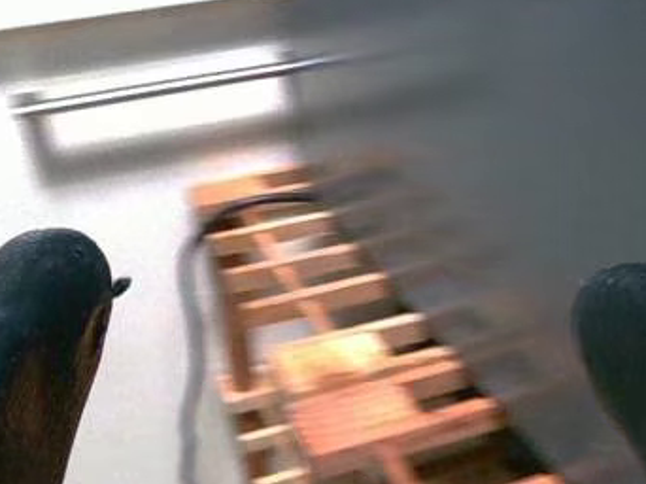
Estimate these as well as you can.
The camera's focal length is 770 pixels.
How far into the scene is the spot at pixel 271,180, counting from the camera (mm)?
Roughly 545 mm.

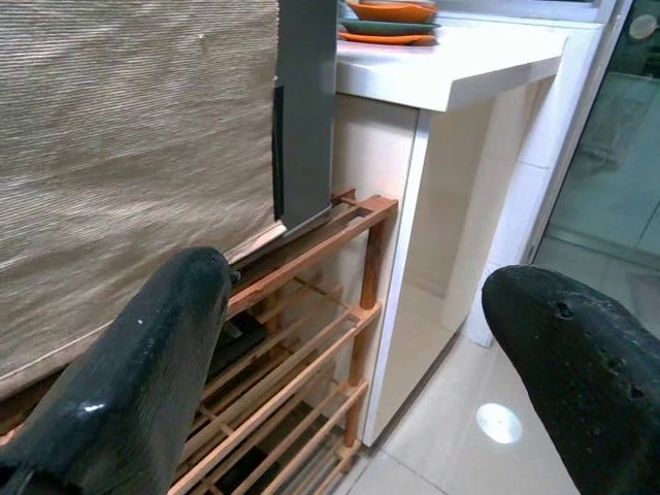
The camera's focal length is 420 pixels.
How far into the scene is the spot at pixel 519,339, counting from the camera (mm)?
Roughly 87 mm.

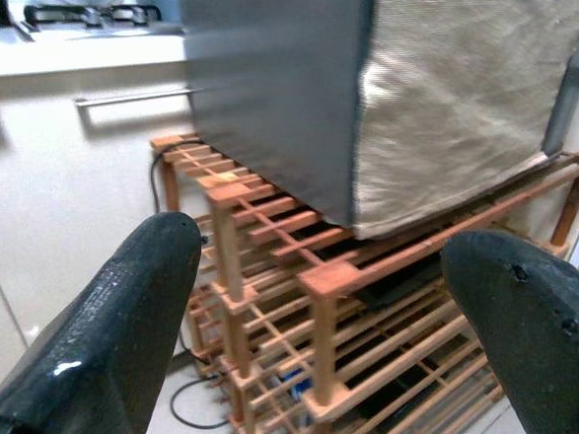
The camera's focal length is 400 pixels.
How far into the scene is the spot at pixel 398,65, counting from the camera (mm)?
Roughly 308 mm.

